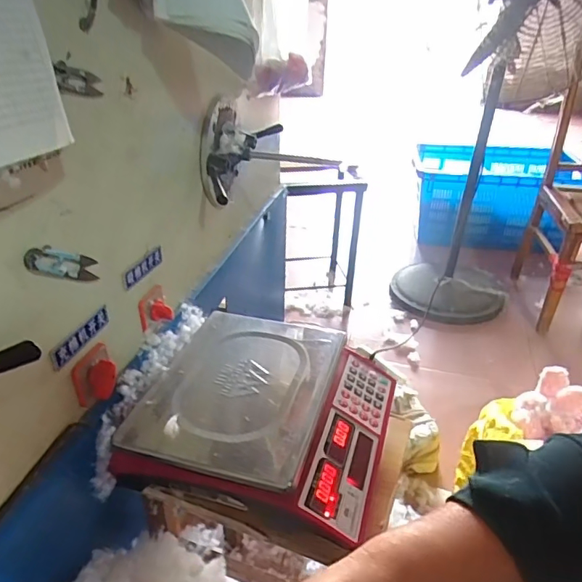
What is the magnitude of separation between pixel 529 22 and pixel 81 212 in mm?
1373

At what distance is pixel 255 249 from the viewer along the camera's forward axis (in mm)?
1631

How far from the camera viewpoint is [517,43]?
136.9 centimetres

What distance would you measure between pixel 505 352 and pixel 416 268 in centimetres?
48.1

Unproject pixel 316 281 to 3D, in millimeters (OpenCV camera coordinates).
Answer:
(104, -41, 2041)

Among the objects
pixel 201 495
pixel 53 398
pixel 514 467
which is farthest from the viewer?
pixel 201 495

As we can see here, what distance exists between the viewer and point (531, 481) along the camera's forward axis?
0.980 feet

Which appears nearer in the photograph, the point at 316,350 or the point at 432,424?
the point at 316,350

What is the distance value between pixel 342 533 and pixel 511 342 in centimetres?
135.8

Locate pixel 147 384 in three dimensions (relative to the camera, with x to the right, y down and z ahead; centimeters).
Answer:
(-19.3, 12.5, 66.1)

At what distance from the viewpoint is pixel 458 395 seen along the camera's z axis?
1.419 metres

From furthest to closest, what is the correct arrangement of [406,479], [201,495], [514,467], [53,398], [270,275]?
[270,275] > [406,479] > [201,495] > [53,398] > [514,467]

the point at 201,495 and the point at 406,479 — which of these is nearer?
the point at 201,495

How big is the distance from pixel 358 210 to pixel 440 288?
1.461 ft

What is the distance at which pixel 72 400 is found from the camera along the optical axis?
573mm

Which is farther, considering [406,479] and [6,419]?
[406,479]

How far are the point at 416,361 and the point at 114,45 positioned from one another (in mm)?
1281

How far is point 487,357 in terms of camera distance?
1614mm

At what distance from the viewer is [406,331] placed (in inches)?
67.30

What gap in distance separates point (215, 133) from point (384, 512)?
0.631 metres

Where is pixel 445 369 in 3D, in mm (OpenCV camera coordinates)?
(486, 247, 1541)

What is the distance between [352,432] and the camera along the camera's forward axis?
656mm

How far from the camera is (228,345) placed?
0.742 m
